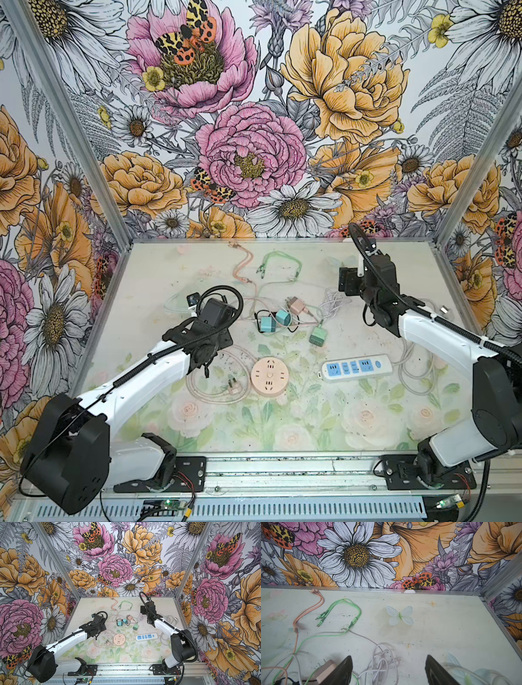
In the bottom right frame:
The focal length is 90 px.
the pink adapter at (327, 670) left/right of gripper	left
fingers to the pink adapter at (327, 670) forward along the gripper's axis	7.5 centimeters
